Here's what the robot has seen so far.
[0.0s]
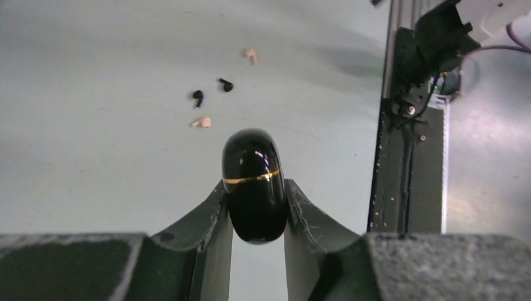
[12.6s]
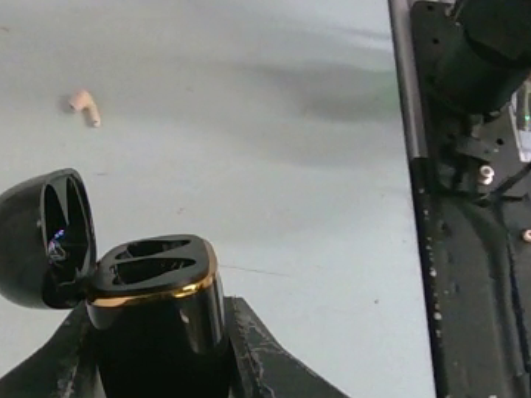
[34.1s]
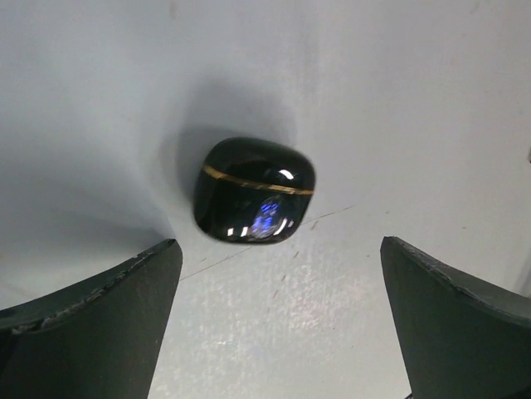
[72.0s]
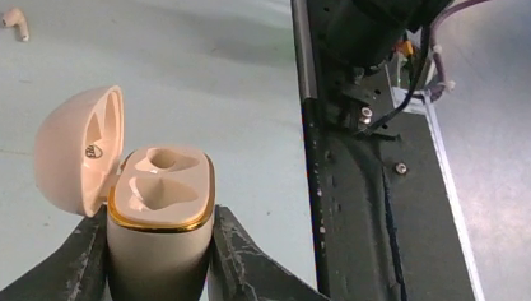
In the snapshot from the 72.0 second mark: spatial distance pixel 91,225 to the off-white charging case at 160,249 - 22 mm
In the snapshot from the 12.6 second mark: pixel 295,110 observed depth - 520 mm
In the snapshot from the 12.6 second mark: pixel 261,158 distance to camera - 489 mm
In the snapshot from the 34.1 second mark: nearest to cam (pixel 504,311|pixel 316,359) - pixel 504,311
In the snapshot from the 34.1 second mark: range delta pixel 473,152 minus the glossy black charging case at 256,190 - 131 mm
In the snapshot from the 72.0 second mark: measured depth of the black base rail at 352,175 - 465 mm
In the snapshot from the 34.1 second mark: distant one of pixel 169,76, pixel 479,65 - pixel 479,65
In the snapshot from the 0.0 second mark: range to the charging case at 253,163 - 109 mm
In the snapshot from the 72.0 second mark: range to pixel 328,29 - 532 mm
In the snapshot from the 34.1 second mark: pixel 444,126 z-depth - 231 mm
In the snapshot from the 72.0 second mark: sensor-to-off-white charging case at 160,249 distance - 106 mm
